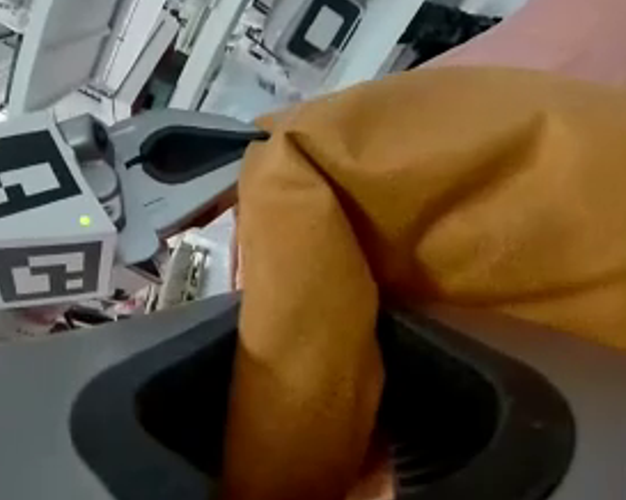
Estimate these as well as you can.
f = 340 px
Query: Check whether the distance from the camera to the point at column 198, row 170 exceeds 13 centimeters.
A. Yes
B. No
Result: A.
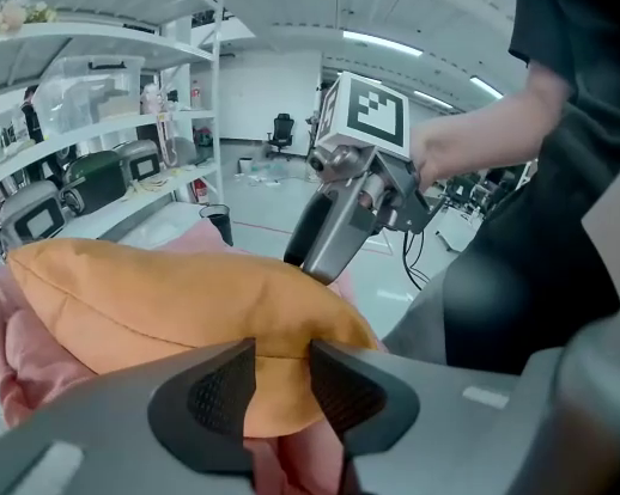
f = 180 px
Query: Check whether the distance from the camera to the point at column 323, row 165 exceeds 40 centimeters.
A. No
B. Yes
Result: A.
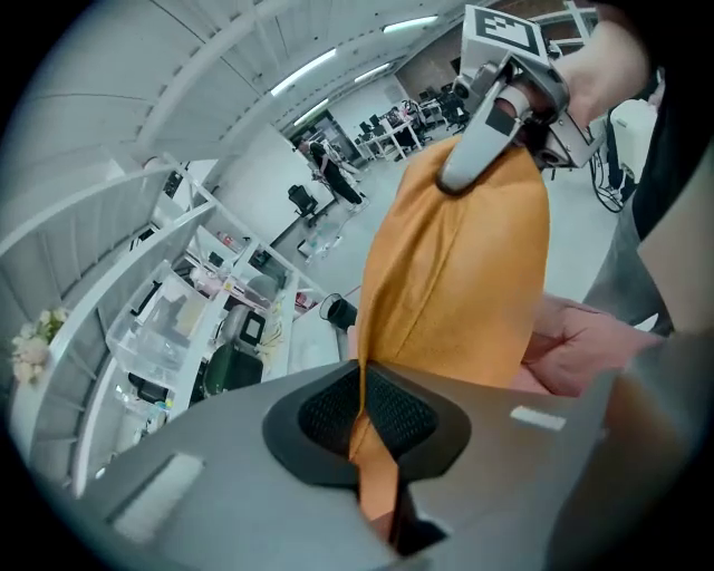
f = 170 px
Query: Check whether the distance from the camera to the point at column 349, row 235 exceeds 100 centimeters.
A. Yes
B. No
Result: A.
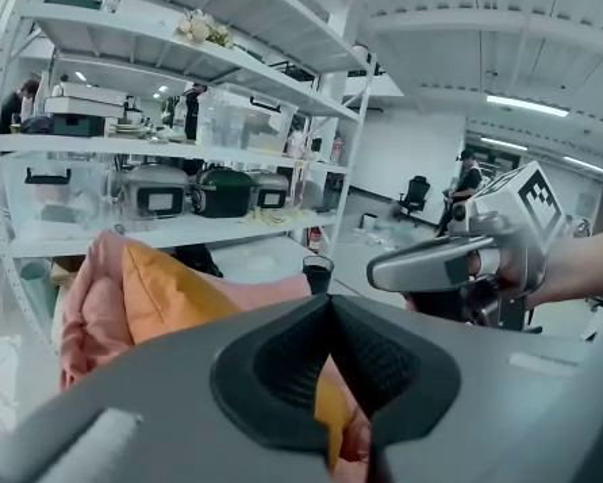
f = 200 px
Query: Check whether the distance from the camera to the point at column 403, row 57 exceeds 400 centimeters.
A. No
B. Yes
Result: A.
